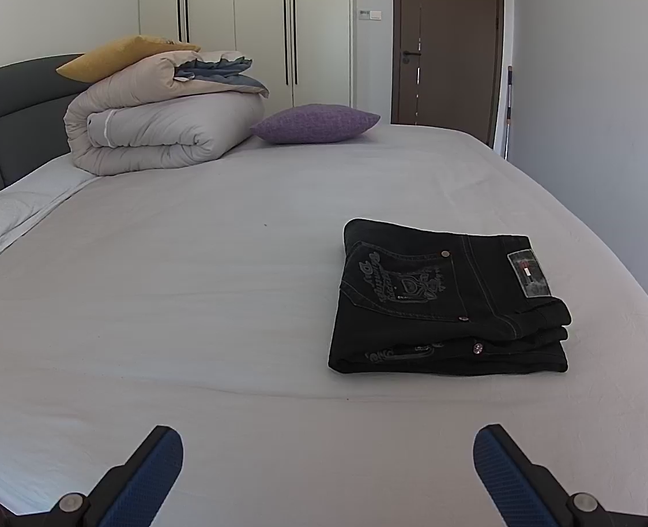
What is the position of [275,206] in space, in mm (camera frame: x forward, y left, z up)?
(706, 98, 115)

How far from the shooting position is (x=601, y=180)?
164.1 cm

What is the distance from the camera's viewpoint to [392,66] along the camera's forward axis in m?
3.01

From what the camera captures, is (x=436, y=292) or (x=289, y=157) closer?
(x=436, y=292)

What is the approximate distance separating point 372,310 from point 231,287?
0.20 meters

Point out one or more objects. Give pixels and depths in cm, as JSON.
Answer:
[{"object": "purple cushion", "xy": [314, 122], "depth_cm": 122.3}, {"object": "rolled beige duvet", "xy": [159, 120], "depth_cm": 106.1}, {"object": "white bed", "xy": [188, 292], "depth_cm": 45.9}]

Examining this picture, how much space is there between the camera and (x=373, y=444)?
25.4cm

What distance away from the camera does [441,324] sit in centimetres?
33.4

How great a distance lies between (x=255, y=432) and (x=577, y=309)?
0.43 m

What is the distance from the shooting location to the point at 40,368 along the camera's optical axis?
33.4 centimetres

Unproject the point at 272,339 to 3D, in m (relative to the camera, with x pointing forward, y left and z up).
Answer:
(0.371, 0.056, -0.080)

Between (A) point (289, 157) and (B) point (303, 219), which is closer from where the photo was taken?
(B) point (303, 219)

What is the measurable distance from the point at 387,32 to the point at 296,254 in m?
3.26

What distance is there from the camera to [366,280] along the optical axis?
0.41m

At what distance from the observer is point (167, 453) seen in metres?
0.09

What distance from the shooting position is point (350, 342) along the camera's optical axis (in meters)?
0.32

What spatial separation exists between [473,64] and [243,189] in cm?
316.1

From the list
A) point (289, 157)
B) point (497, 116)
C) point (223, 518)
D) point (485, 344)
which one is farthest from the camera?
point (497, 116)
